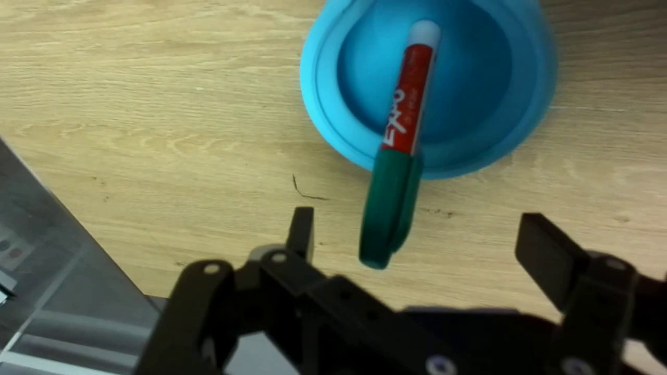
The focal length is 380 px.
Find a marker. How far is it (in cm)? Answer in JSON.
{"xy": [399, 164], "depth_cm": 15.5}
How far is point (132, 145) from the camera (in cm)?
32.0
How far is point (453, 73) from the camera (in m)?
0.182
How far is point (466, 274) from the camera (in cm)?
36.5
